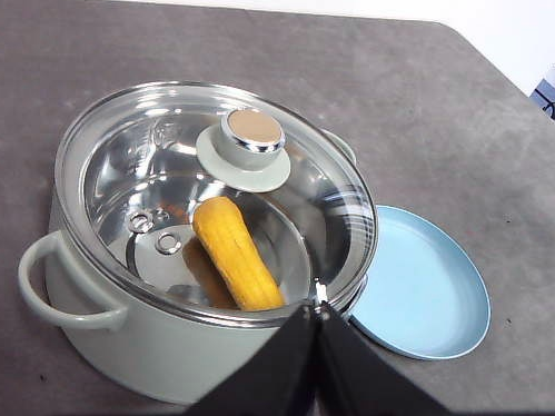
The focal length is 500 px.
Input: Report the point-to-point distance between the yellow corn near (237, 253) and point (310, 164). A rough figure will do.
Output: 11 cm or so.
Input: Depth estimate for point (93, 108), please. A rough figure will do.
Output: I'd say 40 cm.
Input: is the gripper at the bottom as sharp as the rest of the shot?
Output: no, the gripper looks dark and blurry compared with the rest.
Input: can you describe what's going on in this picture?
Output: a pale pot with a clear lid sits on a dark greyish table, and there's a long yellow object inside it. a round light blue plate or shallow dish is next to the pot on the right. dark gripper fingers show at the bottom edge.
Input: Work out how far point (239, 43) is from the camera's viewpoint. A rough figure will do.
Output: Its depth is about 80 cm.
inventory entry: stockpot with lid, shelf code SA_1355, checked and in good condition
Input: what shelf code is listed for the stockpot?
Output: SA_1355
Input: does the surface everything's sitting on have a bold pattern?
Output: no, it's mostly plain
Input: Is the yellow corn near (237, 253) out past 18 cm from the camera? Return a boolean.
Output: True
